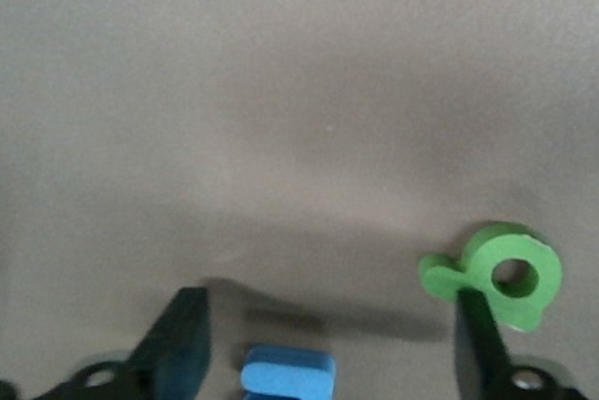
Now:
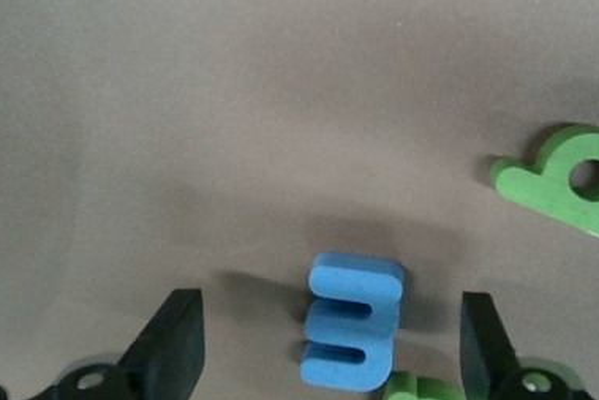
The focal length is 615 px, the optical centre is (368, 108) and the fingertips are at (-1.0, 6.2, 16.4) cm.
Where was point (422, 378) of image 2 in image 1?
out of view
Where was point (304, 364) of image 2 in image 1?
out of view
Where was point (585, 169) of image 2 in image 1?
[507, 267]
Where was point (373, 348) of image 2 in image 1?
out of view
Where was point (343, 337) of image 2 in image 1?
out of view
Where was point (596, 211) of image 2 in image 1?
[518, 306]
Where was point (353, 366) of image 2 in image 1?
out of view
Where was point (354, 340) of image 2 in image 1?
out of view
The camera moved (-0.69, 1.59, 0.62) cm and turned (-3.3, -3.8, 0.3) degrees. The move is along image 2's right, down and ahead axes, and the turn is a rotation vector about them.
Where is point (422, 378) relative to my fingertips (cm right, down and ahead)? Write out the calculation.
Same point in image 1: out of view, so can't triangulate
Depth by eye ~ 17.1 cm
Right of the camera = (x - centre x) * depth / focal length = (422 - 368) * 17.1 / 615 = 1.5 cm
Down from the camera = (y - centre y) * depth / focal length = (378 - 108) * 17.1 / 615 = 7.5 cm
Offset = (right, down, depth) - fingertips = (1.5, 7.5, 17.1) - (-1.0, 6.2, 16.4) = (2.5, 1.3, 0.7) cm
Is that point where the fingertips would close? maybe
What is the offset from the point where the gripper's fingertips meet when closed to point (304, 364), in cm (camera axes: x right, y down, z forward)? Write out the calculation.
Same point in image 1: out of view, so can't triangulate
Depth by eye ~ 16.3 cm
Right of the camera = (x - centre x) * depth / focal length = (304 - 368) * 16.3 / 615 = -1.7 cm
Down from the camera = (y - centre y) * depth / focal length = (364 - 108) * 16.3 / 615 = 6.8 cm
Offset = (right, down, depth) - fingertips = (-1.7, 6.8, 16.3) - (-1.0, 6.2, 16.4) = (-0.7, 0.6, -0.1) cm
Is that point where the fingertips would close? yes
